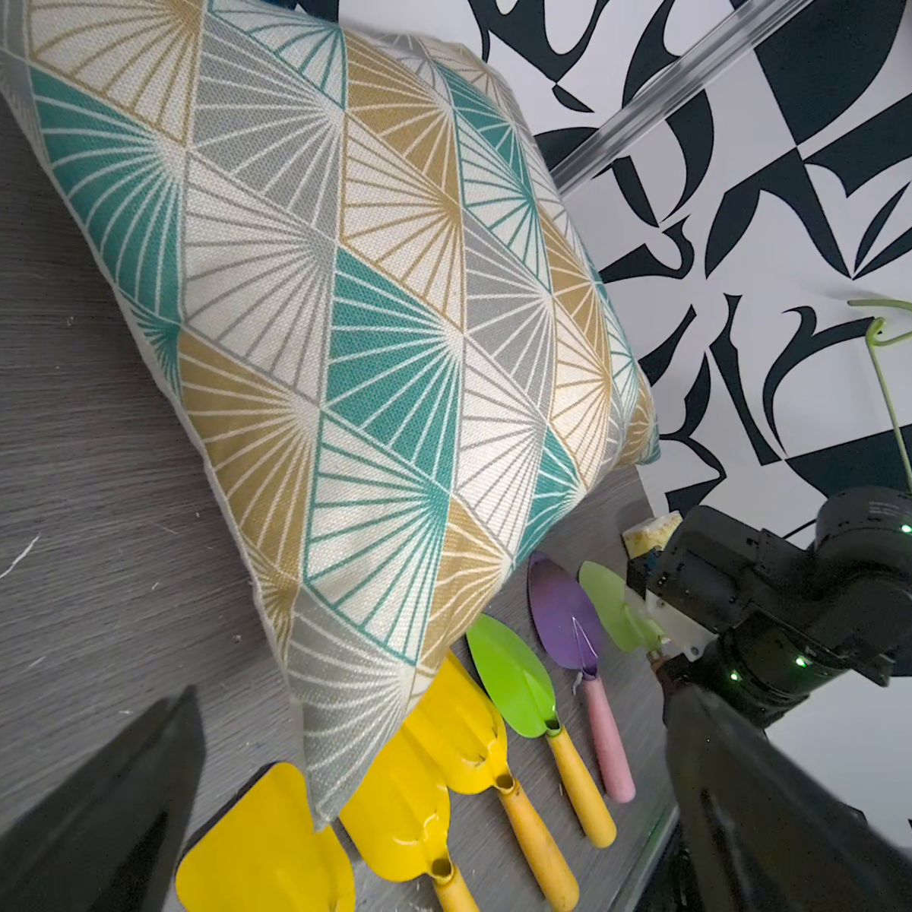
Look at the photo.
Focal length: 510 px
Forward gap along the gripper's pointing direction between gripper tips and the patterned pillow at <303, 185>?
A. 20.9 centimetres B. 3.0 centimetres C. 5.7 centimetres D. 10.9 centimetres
A. 20.9 centimetres

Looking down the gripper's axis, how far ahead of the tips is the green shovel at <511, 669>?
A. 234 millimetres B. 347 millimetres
A. 234 millimetres

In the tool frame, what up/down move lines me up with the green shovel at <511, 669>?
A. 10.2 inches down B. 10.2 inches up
A. 10.2 inches down

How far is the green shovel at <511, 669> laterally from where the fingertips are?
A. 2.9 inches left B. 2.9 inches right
B. 2.9 inches right

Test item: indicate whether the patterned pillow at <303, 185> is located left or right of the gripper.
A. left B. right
A. left

